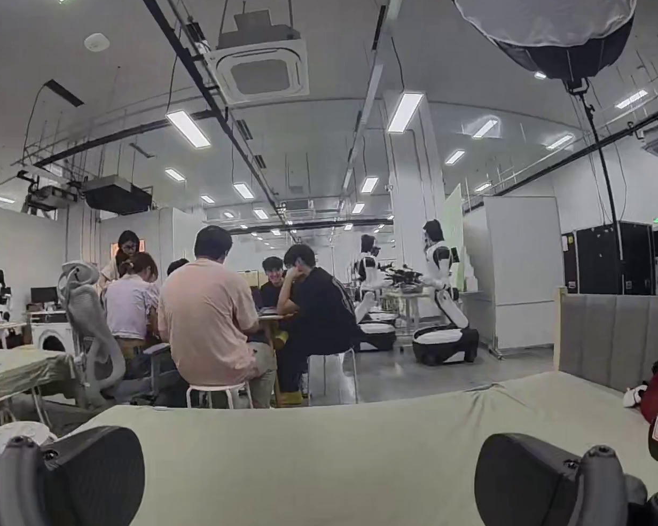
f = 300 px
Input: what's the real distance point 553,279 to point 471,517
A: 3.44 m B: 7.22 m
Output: A
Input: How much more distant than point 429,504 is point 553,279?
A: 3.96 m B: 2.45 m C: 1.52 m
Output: B
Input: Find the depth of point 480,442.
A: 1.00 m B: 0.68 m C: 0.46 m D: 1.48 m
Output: B
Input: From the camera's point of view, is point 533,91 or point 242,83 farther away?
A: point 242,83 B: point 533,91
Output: B
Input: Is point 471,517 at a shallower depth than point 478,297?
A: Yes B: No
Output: A
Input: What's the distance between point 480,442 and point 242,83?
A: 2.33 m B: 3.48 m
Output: B
